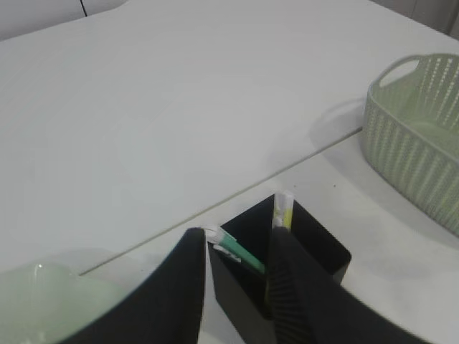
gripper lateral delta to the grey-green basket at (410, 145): Right 169 mm
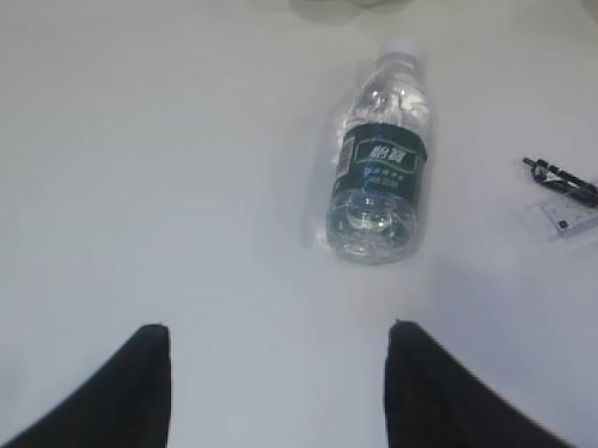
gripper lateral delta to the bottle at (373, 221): Right 66 mm
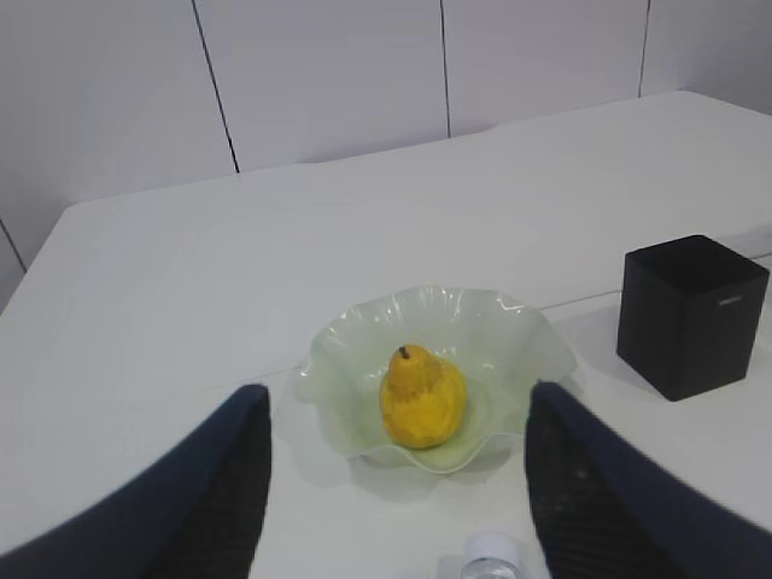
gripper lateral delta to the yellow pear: Right 22 mm
